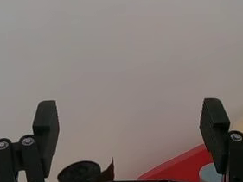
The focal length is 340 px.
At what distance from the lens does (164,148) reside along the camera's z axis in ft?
1.982

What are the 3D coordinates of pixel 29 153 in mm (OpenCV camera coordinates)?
(-39, 27, 147)

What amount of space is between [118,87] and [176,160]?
14.8 cm

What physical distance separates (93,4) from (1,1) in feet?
0.426

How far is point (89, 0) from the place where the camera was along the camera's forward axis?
19.38 inches

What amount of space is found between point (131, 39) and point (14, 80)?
18.9 centimetres

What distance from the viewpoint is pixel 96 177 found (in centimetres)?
35.9

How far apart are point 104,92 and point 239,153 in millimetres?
395

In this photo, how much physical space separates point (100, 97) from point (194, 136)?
8.31 inches

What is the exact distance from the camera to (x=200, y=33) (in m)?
0.604

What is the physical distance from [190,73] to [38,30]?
0.281 meters

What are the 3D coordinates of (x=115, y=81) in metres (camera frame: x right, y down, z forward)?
(-0.009, -0.015, 0.536)

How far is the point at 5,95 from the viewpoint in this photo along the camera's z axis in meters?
0.460

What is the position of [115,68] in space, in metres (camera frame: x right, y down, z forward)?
(-0.009, -0.035, 0.532)

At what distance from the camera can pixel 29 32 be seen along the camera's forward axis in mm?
459

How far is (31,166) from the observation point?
0.143m

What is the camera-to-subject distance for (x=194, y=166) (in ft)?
1.786

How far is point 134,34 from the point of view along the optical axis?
53.8cm
